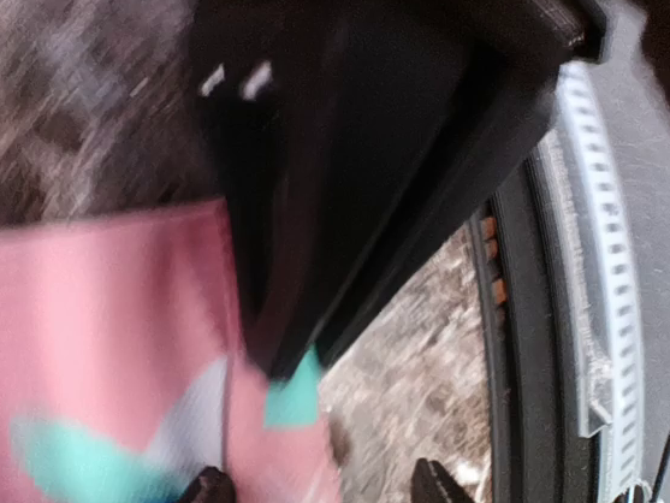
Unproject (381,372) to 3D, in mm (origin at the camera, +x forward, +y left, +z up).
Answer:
(121, -14, -36)

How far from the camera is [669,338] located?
20.5 cm

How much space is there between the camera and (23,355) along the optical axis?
81 mm

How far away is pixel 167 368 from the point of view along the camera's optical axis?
0.315ft

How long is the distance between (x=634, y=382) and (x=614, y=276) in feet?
0.206

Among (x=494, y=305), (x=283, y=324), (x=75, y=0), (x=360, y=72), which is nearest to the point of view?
(x=360, y=72)

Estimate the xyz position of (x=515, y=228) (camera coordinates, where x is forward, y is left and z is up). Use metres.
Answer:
(0.154, -0.072, 0.010)

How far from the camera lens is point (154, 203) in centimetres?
10.1

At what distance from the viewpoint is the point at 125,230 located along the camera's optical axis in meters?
0.097

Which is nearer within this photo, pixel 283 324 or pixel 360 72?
pixel 360 72

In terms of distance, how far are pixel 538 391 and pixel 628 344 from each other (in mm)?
80

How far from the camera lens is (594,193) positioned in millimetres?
181

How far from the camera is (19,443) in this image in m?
0.076

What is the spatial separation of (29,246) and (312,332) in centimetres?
7.7

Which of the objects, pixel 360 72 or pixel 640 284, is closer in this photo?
pixel 360 72

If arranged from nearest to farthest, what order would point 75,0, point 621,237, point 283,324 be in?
point 283,324 → point 75,0 → point 621,237

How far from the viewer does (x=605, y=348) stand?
0.547ft

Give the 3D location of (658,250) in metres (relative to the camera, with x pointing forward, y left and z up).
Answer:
(0.209, -0.207, 0.002)

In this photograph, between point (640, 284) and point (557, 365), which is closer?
point (557, 365)

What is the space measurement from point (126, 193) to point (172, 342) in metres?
0.041

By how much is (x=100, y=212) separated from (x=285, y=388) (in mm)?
65

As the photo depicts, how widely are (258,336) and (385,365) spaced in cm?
5.1

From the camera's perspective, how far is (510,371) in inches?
5.66
